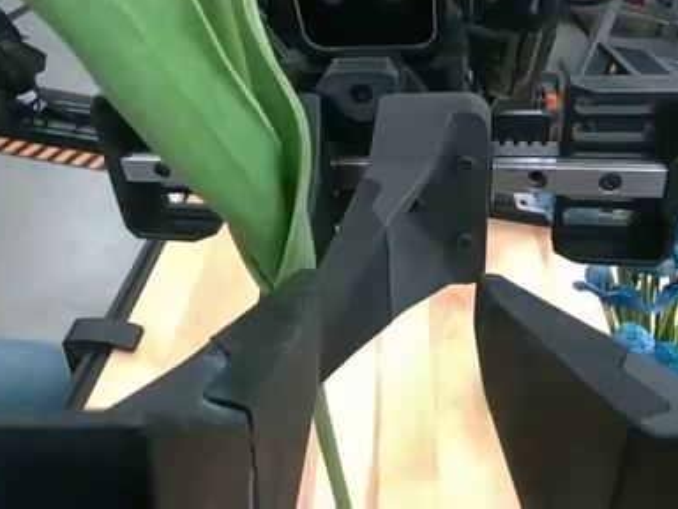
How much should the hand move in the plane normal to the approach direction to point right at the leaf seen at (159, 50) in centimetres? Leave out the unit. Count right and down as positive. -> [-4.1, -4.5]
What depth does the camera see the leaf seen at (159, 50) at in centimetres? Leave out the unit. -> 9.1
